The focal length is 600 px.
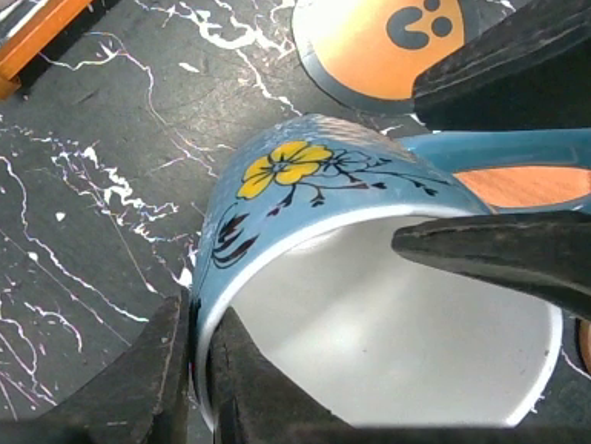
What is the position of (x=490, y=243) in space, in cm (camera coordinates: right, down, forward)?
(3.2, 0.4, 10.4)

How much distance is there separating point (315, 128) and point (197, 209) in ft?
0.499

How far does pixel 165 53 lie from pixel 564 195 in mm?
210

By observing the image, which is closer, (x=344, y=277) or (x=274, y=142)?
(x=274, y=142)

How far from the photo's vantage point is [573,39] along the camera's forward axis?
0.309 feet

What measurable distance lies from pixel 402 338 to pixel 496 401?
3.2cm

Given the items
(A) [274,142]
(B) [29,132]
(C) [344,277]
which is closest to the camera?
(A) [274,142]

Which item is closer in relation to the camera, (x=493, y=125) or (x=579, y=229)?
(x=579, y=229)

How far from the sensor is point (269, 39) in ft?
0.987

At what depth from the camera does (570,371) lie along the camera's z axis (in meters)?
0.337

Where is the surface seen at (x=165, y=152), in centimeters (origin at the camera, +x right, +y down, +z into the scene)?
(-6.7, -3.6, 30.5)

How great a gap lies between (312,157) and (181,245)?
0.184 m

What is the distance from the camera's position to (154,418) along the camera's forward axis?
0.072 m

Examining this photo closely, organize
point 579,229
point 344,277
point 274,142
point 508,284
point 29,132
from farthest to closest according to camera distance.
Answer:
point 29,132 > point 344,277 > point 274,142 > point 508,284 > point 579,229

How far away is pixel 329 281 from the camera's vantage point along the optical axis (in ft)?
0.614

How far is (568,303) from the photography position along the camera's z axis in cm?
11.6

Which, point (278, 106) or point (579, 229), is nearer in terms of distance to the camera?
point (579, 229)

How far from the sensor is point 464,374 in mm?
162

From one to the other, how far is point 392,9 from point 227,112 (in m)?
0.094

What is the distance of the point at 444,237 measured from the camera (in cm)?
11.4

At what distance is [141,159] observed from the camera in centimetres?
30.4

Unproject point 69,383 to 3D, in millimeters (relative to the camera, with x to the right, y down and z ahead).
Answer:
(-124, 89, 318)
